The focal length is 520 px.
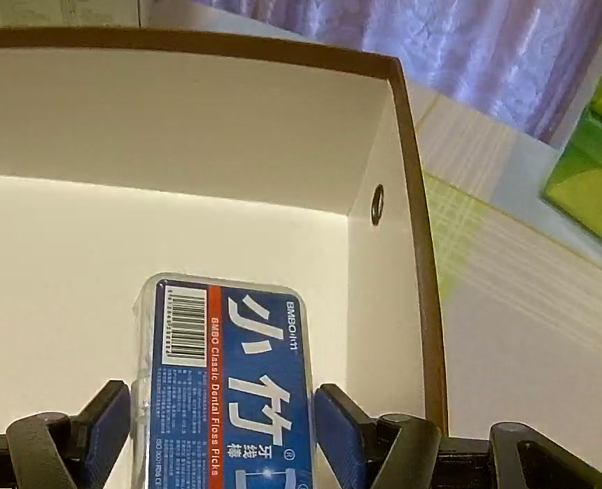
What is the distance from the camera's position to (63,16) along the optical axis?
0.374 metres

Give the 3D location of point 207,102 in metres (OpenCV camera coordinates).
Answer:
(-0.047, -0.073, 0.260)

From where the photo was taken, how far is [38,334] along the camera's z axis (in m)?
0.247

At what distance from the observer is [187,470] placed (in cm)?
10.5

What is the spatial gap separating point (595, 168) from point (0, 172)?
0.414m

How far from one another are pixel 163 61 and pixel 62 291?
0.135 meters

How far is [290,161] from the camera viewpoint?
0.291 m

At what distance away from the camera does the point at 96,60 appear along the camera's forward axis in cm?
23.9

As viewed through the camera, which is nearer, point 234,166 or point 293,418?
point 293,418

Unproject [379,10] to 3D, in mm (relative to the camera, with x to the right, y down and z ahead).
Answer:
(220, -605, 1258)

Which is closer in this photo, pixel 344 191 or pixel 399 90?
pixel 399 90

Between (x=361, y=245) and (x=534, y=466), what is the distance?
20.0 cm

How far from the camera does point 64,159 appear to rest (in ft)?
0.963

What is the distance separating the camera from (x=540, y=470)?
0.079 meters

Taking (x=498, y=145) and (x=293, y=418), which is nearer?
(x=293, y=418)

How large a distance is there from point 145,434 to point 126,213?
0.218m

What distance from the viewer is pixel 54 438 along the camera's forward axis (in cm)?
8.4

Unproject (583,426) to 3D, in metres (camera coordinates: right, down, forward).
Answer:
(0.173, 0.104, 0.267)

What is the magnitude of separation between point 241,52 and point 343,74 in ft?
0.163

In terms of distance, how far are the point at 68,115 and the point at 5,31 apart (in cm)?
6.2

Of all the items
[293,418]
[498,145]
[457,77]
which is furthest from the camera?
[457,77]

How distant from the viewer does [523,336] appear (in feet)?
0.982

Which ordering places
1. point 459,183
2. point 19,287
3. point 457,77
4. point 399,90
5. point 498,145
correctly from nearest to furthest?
point 399,90, point 19,287, point 459,183, point 498,145, point 457,77
